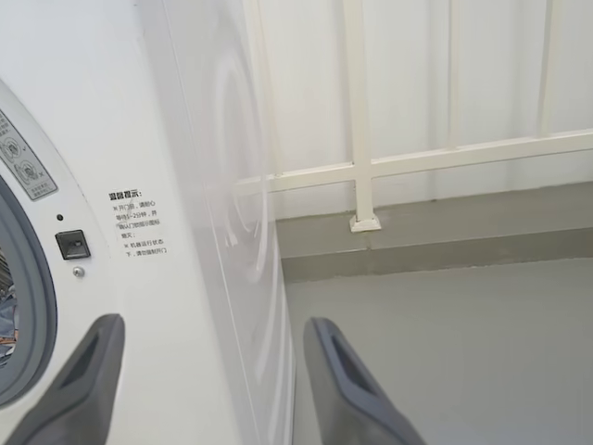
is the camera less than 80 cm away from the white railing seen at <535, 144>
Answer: No.
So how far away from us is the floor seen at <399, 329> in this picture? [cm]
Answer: 90.7 cm or so.
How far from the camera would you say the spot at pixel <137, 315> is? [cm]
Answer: That's 29.9 cm.
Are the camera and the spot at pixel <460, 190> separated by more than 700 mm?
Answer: Yes.
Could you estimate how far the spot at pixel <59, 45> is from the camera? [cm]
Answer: Its depth is about 23.6 cm.
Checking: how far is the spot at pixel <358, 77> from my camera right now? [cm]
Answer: Estimated at 102.9 cm.
